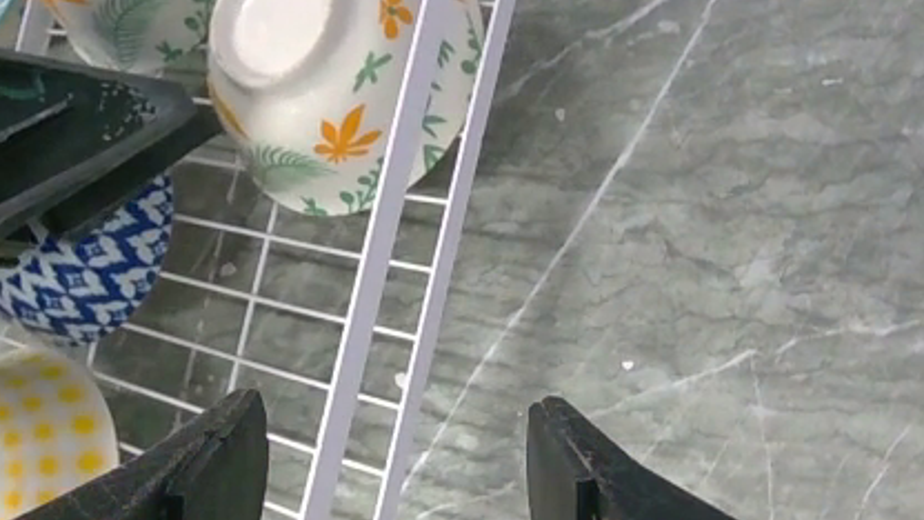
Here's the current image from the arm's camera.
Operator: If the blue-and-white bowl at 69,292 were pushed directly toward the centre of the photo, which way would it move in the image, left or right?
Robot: Right
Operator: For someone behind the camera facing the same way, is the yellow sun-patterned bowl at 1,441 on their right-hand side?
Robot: No
